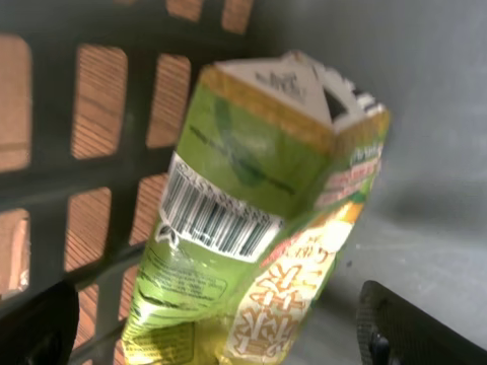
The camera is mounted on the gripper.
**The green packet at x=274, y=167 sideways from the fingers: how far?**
Right: 15 mm.

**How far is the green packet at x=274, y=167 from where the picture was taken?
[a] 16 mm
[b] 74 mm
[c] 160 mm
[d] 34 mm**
[b] 74 mm

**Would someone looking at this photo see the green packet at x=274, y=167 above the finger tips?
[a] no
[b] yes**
[b] yes

